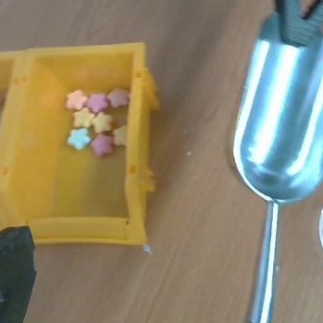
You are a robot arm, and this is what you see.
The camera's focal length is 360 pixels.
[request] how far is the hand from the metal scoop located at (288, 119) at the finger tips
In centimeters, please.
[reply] 13.4 cm away.
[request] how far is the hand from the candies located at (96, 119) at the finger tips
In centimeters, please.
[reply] 31.1 cm away.
